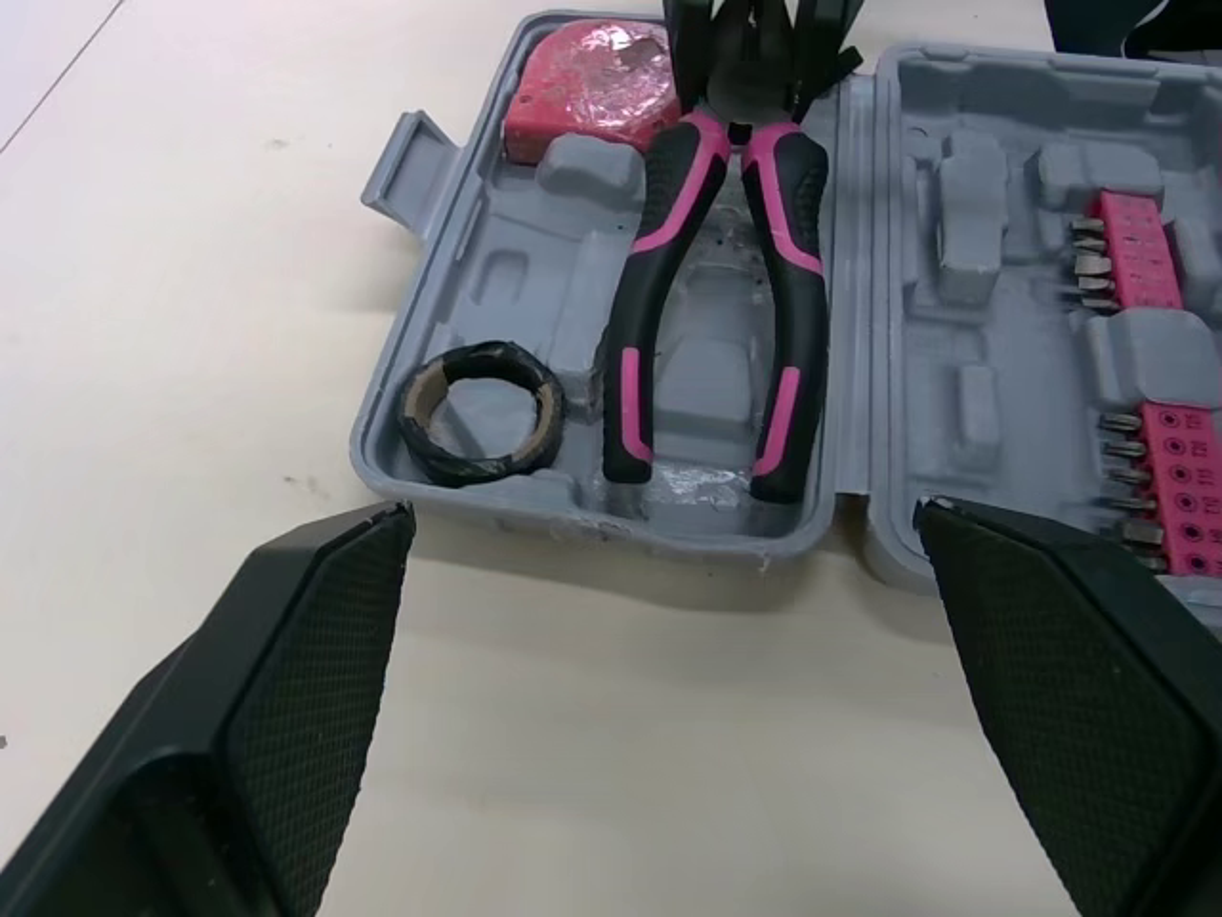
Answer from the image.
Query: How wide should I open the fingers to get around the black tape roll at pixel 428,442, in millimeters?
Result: roughly 44 millimeters
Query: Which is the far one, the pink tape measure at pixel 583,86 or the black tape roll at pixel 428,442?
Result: the pink tape measure
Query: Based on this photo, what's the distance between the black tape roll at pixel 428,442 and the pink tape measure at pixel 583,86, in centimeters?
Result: roughly 14.6 centimeters
